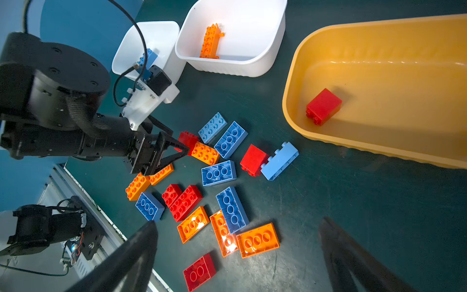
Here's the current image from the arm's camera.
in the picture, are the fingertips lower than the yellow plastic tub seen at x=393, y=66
Yes
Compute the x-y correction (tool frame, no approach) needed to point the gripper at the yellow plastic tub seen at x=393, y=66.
0.251m right, 0.070m up
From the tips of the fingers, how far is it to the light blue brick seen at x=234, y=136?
About 0.233m
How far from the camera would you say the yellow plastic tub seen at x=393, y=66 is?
About 0.257m
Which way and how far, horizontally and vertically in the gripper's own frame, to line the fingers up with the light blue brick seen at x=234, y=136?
0.001m right, 0.049m down
